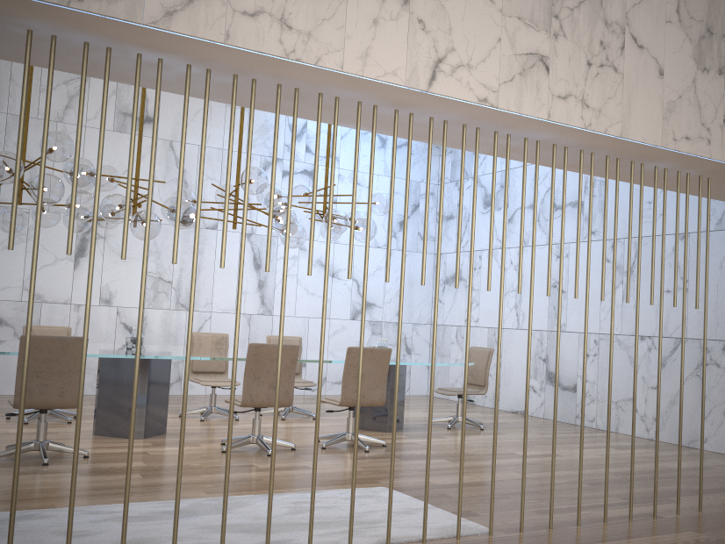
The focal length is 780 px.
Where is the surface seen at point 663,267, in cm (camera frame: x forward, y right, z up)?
(546, 213, 3)

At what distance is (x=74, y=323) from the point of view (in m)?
10.9

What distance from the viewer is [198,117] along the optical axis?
1182 centimetres

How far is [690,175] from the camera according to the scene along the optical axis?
5912mm

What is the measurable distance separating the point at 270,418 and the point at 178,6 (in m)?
6.62

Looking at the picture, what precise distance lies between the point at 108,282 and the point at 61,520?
23.1 feet

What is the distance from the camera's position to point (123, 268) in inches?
442

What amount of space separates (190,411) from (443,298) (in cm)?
558

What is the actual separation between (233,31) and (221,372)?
649cm

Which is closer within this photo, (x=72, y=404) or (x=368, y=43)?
(x=368, y=43)

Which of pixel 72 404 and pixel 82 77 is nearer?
pixel 82 77

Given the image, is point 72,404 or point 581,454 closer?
point 581,454

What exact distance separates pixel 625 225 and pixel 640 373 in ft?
6.24

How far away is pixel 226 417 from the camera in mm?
9405

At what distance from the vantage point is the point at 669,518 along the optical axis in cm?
532

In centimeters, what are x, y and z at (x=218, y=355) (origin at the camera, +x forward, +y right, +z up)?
(748, -137, -80)

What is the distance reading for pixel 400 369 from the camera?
29.6 feet

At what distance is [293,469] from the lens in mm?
6377

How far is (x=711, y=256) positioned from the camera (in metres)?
8.84

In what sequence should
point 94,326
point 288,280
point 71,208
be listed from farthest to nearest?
point 288,280 > point 94,326 > point 71,208

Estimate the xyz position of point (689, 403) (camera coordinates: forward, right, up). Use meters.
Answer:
(8.95, 3.80, -1.52)

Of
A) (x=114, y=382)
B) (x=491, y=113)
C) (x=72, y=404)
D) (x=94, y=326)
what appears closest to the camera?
(x=491, y=113)

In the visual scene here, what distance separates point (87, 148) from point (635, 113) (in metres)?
8.30
